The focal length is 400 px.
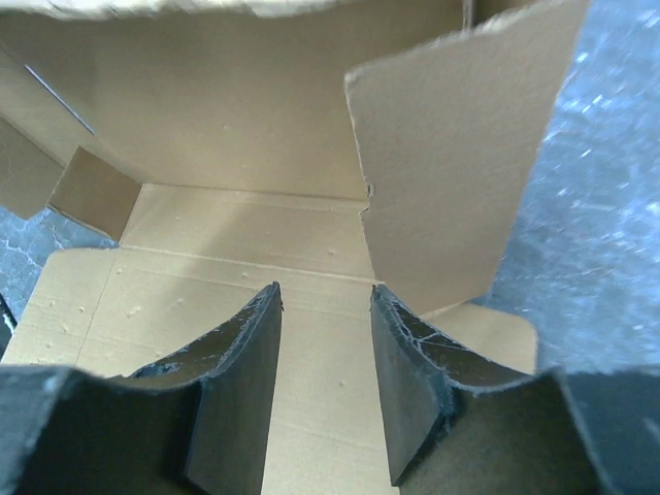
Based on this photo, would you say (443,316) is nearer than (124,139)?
Yes

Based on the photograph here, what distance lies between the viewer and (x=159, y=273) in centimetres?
30.7

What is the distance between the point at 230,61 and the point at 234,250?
0.474ft

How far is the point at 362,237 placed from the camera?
0.912ft

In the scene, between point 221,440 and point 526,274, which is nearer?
point 221,440

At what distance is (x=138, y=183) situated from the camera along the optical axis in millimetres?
339

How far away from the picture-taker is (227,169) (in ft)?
0.94

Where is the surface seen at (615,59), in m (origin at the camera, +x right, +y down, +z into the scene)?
(0.199, -0.132, 0.278)

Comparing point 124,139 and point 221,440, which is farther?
point 124,139

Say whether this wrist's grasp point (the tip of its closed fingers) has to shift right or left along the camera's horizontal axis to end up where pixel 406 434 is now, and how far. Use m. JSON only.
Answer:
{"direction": "right", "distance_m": 0.017}

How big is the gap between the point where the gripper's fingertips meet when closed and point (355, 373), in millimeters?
116

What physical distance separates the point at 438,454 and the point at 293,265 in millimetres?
224

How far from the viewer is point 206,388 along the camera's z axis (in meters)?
0.06

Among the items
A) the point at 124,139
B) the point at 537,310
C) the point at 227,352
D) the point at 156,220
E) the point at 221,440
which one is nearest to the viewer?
the point at 221,440

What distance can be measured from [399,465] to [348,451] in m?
0.16

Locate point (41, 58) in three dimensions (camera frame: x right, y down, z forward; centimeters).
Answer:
(-15.4, -10.2, 21.3)

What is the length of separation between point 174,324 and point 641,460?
29.4 centimetres

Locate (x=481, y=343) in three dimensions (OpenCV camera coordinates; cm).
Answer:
(8.9, 5.6, 23.6)

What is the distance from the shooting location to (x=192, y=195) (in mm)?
325

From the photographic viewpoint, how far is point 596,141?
0.26m

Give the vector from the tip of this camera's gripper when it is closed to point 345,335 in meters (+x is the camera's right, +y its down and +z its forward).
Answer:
(0.012, 0.039, 0.108)

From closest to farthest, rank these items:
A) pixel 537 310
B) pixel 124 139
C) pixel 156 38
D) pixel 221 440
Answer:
pixel 221 440 → pixel 156 38 → pixel 537 310 → pixel 124 139

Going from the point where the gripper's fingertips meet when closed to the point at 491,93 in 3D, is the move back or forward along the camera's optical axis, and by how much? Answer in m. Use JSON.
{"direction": "back", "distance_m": 0.038}

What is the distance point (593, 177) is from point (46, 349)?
0.41 meters

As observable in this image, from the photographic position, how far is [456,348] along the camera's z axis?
0.291ft

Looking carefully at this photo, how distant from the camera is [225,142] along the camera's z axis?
0.25 meters

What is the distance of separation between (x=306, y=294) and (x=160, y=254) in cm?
12.6
